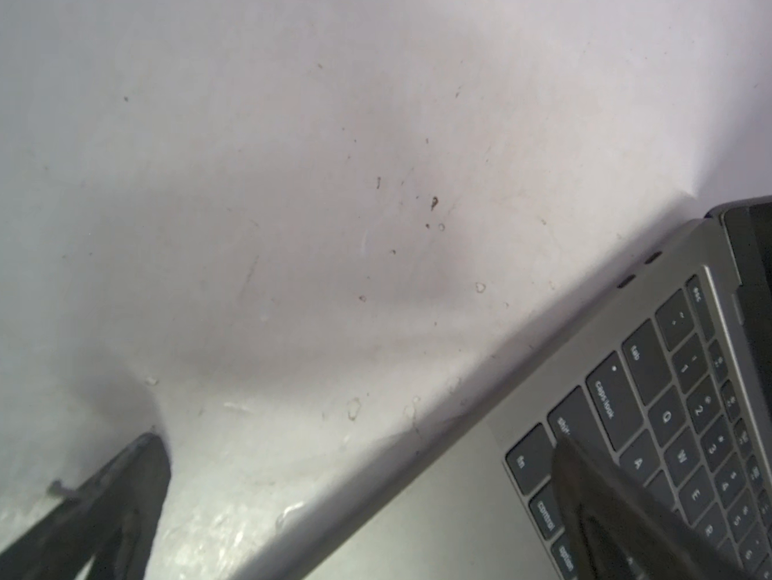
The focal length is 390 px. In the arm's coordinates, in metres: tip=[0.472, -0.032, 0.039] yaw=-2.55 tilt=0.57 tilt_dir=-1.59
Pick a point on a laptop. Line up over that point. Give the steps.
Laptop: at (744, 372)
Going straight down, the gripper lands at: (343, 420)
Gap right in the picture ≈ 0.168 m
Gap up in the picture ≈ -0.003 m
Picture right, in the arm's axes = (cos(yaw), sin(yaw)) = (cos(-2.55), sin(-2.55)) = (-0.830, -0.558)
Picture up, in the arm's axes = (-sin(yaw), cos(yaw)) = (0.558, -0.830)
Move = gap right × picture right + gap up × picture up = 0.168 × (-0.830, -0.558) + (-0.003) × (0.558, -0.830) = (-0.141, -0.091) m
Goal = tip + move = (0.472, -0.032) + (-0.141, -0.091) = (0.331, -0.123) m
Length of the move = √((-0.141)² + (-0.091)²) = 0.168 m
Lined up to begin with (within 0.02 m)? 0.168 ≥ 0.02, so no
